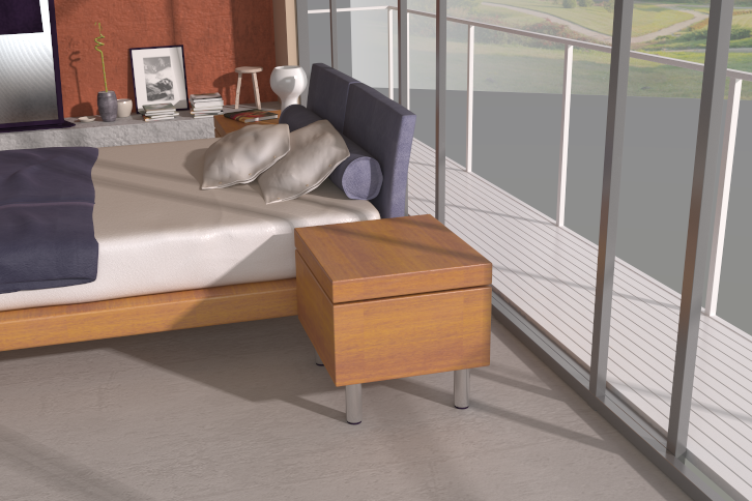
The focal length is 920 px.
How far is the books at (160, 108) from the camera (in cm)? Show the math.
Edge pixels: (142, 107), (175, 108)
True size: about 27.7 cm
Apparent size = sqrt((175 - 142)^2 + (108 - 107)^2) = 33 px
Depth = focal length * true size / apparent size = 920 * 27.7 / 33 = 772.2 cm
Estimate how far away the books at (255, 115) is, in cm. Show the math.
Edge pixels: (223, 116), (279, 115)
True size: about 35.7 cm
Apparent size = sqrt((279 - 223)^2 + (116 - 115)^2) = 56 px
Depth = focal length * true size / apparent size = 920 * 35.7 / 56 = 586.5 cm
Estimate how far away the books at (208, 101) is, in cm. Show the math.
Edge pixels: (189, 102), (222, 100)
True size: about 27.7 cm
Apparent size = sqrt((222 - 189)^2 + (102 - 100)^2) = 33 px
Depth = focal length * true size / apparent size = 920 * 27.7 / 33 = 772.2 cm
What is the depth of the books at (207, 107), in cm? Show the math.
Edge pixels: (191, 109), (223, 105)
True size: about 26.4 cm
Apparent size = sqrt((223 - 191)^2 + (109 - 105)^2) = 32 px
Depth = focal length * true size / apparent size = 920 * 26.4 / 32 = 759.0 cm
